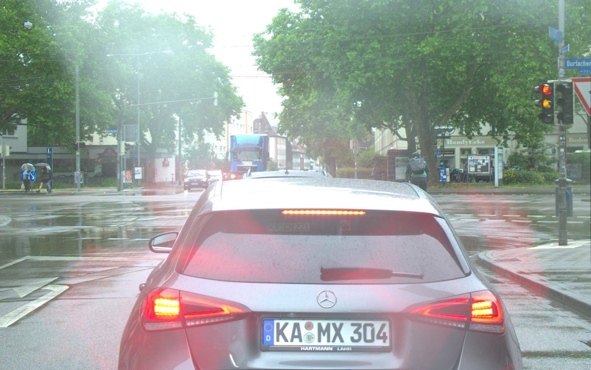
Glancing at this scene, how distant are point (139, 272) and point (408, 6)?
203 feet

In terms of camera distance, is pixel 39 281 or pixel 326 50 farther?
pixel 326 50

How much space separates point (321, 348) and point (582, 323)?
6.90 meters

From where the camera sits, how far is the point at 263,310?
166 inches

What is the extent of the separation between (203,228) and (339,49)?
57688 millimetres

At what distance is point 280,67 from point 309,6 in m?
4.86

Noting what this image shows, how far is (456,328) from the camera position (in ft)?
13.7

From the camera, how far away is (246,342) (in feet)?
13.7

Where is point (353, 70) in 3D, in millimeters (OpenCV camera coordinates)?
(3480, -6408, 61296)

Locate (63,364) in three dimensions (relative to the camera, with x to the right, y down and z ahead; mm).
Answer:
(-1783, 1410, 8190)

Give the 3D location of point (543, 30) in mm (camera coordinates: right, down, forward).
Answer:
(15085, -9001, 63613)

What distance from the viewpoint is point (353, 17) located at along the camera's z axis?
62305 mm

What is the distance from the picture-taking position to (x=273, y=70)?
224 feet

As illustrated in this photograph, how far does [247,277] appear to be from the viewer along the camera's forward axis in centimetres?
422

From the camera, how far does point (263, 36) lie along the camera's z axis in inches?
2592

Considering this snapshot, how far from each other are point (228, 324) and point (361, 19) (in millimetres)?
60016

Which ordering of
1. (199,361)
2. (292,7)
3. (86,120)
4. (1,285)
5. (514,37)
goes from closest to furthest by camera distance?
(199,361), (1,285), (514,37), (292,7), (86,120)

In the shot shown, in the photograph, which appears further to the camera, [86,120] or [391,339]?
[86,120]

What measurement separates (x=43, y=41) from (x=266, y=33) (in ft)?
72.4

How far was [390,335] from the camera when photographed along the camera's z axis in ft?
13.8

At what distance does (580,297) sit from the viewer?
38.2ft

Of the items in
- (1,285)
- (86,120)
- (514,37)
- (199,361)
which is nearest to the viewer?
(199,361)

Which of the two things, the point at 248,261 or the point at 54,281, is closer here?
the point at 248,261
